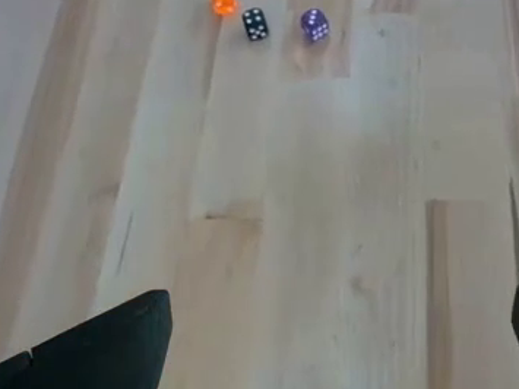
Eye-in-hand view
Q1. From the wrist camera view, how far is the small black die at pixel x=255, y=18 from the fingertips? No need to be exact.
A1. 25 centimetres.

